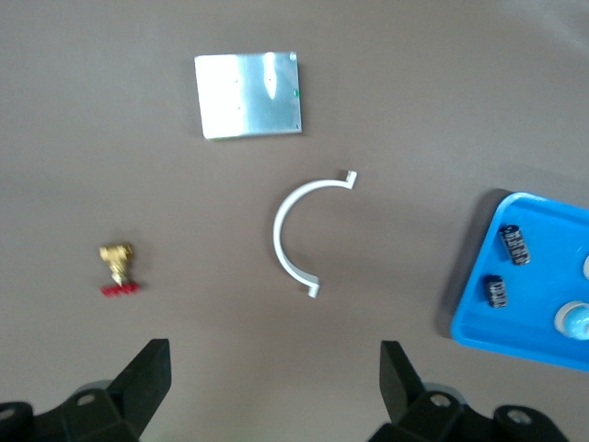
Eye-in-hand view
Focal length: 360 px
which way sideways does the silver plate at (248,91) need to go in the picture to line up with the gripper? Right
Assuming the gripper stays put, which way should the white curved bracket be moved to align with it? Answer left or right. Left
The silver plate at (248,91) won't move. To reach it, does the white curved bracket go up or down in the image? Up
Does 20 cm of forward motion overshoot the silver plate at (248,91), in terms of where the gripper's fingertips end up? No
